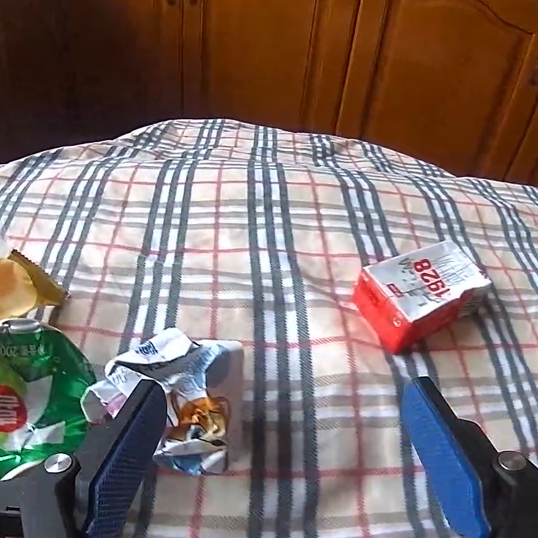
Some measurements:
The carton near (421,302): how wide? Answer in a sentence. The width of the carton near (421,302) is 55 mm.
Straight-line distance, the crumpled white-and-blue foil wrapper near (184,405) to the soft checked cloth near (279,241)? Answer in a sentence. The real-world distance between the crumpled white-and-blue foil wrapper near (184,405) and the soft checked cloth near (279,241) is approximately 162 mm.
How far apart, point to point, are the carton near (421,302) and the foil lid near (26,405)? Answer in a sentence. distance from the carton near (421,302) to the foil lid near (26,405) is roughly 220 mm
